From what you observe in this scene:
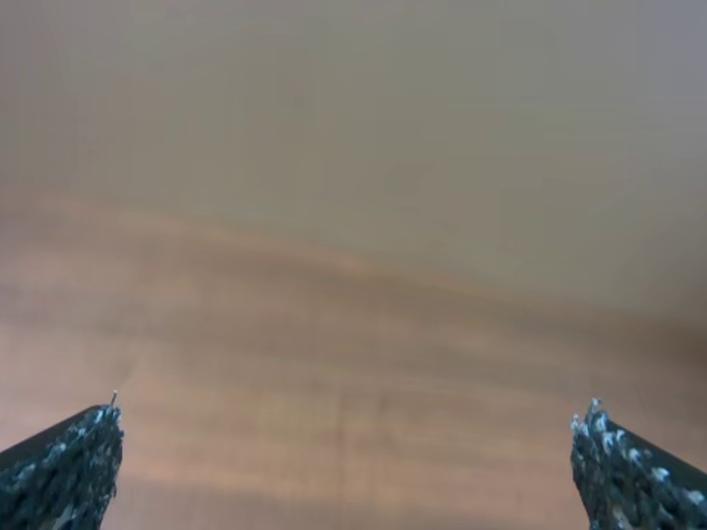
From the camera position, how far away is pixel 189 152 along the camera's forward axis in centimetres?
58.2

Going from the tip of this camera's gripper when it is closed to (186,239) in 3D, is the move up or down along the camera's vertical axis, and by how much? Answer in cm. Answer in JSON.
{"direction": "up", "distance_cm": 6.4}

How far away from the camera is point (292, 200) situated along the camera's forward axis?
61.8cm

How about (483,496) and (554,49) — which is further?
(554,49)

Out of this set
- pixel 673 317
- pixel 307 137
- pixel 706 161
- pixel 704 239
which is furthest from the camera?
pixel 673 317

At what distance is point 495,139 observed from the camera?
0.60 m

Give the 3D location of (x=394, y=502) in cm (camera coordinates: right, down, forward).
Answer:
(2.7, 15.6, 31.3)

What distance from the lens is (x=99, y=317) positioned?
15.65 inches

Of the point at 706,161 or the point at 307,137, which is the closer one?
the point at 307,137

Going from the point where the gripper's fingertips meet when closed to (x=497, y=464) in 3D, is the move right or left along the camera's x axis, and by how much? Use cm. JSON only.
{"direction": "right", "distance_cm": 11.2}

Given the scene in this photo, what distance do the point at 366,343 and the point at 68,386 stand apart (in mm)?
251

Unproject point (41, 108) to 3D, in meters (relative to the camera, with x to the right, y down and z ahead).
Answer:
(-0.360, -0.181, 0.548)

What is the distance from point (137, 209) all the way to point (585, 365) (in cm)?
56.5

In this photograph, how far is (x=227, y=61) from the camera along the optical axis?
0.54 m

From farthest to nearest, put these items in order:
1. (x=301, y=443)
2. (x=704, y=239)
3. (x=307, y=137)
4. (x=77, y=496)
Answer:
(x=704, y=239), (x=307, y=137), (x=301, y=443), (x=77, y=496)

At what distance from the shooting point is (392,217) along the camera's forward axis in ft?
2.08

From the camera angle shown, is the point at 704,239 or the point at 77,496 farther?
the point at 704,239

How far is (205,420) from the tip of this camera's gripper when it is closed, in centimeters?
26.9

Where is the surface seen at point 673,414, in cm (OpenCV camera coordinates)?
(33.9, 15.8, 49.9)

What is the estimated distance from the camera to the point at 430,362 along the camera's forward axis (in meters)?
0.47

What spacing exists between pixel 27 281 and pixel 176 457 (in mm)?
232

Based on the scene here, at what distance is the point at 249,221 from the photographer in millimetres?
626

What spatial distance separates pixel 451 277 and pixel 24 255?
496 millimetres

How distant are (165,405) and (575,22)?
575mm

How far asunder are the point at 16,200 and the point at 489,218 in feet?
1.88

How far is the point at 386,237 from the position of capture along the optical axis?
2.128ft

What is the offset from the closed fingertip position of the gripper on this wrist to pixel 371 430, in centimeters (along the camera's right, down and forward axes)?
(1.5, 9.3, 27.1)
